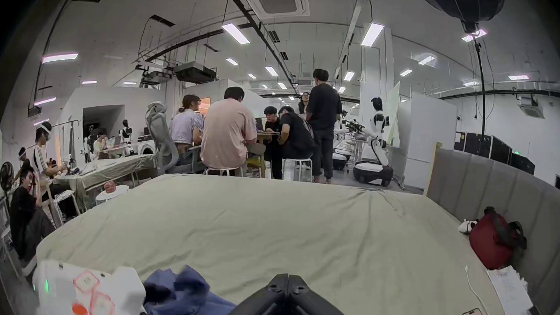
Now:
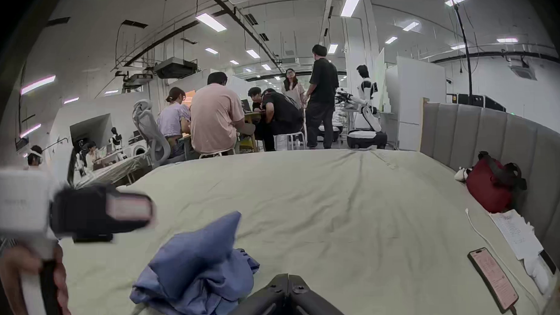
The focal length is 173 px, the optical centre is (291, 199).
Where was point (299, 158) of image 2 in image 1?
[310, 192]
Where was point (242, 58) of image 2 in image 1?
[260, 73]
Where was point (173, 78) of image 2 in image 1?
[191, 82]
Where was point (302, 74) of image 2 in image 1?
hidden
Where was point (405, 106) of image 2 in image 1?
[414, 142]
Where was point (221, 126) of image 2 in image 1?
[232, 143]
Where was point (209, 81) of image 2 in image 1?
[226, 95]
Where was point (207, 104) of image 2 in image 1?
[222, 119]
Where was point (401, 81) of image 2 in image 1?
[413, 116]
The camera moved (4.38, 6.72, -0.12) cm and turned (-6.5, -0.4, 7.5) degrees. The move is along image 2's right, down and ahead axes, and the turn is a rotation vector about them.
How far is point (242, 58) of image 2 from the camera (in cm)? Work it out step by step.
In image 1: (260, 73)
Lens distortion: too large to triangulate
Depth by eye ≈ 550.6 cm
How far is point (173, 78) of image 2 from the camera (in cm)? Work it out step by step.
In image 1: (191, 82)
Lens distortion: too large to triangulate
Depth by eye ≈ 474.4 cm
